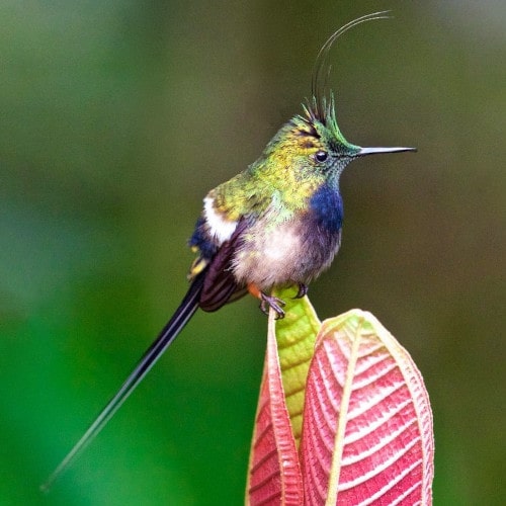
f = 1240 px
How far from the camera would you say the hummingbird located at x=264, y=226 is? Use centimeters. Roughly is fine. Answer in JSON.
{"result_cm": 24}
The hummingbird located at x=264, y=226 — how long is it? Use centimeters. Roughly is fine. Answer in JSON.
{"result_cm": 11}
